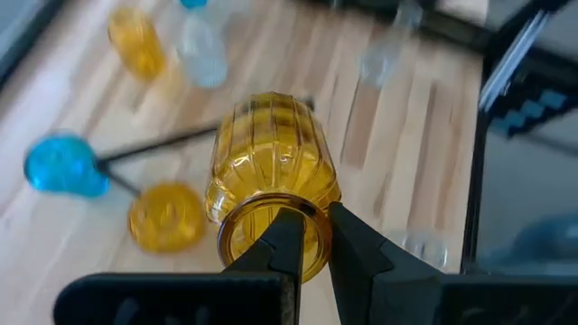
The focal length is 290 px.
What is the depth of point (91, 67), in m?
0.45
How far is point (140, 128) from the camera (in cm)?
43.3
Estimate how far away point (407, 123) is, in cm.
50.5
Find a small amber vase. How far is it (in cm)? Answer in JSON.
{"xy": [272, 165], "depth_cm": 10.3}
